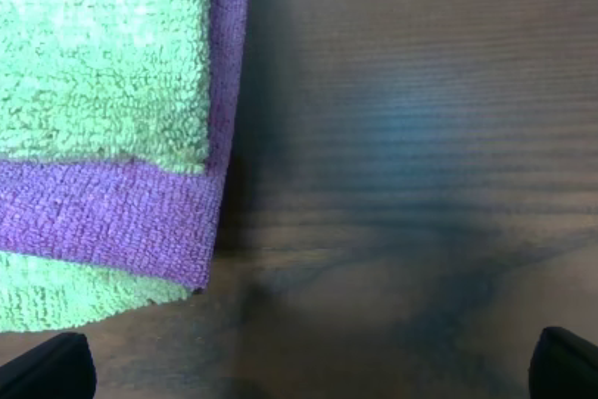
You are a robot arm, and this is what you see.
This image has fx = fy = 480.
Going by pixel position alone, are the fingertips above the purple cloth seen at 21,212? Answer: no
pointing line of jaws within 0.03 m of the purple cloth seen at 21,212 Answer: no
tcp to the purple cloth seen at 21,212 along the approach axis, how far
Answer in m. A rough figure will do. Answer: 0.04
